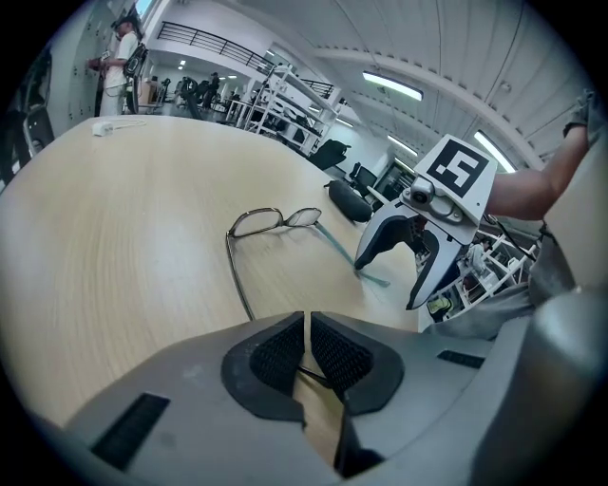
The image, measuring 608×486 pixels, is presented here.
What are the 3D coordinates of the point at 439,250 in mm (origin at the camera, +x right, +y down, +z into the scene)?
(139, 8, 122)

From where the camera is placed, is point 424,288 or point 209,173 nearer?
point 424,288

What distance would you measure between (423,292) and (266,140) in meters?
0.895

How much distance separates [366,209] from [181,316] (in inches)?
14.79

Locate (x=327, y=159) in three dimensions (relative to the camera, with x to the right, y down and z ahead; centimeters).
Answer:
(20.8, -90.9, 144.0)

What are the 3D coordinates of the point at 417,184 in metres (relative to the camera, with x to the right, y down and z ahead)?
(0.117, -0.063, 0.127)

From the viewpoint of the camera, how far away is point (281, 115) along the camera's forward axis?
7.872 ft

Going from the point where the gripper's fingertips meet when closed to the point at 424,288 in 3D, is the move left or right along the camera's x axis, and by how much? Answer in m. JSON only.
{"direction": "right", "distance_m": 0.110}

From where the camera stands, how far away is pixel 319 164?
143.9 centimetres

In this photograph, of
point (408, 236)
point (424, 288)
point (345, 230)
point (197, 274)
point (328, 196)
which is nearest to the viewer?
point (197, 274)

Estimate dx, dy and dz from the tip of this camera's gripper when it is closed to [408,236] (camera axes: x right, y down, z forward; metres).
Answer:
(0.147, -0.063, 0.086)

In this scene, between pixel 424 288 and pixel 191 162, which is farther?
pixel 191 162

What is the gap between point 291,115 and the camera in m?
2.608

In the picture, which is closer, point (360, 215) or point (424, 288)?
point (424, 288)

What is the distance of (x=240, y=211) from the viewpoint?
0.177m

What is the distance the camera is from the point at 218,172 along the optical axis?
220 millimetres

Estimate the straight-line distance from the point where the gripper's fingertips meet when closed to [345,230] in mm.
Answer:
217

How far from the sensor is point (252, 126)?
2.643 m

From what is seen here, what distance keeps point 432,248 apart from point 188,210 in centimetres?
28.0

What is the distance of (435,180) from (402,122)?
17.544 feet

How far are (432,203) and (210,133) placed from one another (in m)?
0.621

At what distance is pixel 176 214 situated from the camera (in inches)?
4.79

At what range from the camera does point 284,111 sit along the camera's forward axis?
2451mm

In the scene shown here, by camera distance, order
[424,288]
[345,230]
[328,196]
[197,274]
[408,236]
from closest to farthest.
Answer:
[197,274]
[424,288]
[408,236]
[345,230]
[328,196]

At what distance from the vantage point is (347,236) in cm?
28.0

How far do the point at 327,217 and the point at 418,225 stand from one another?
0.173 metres
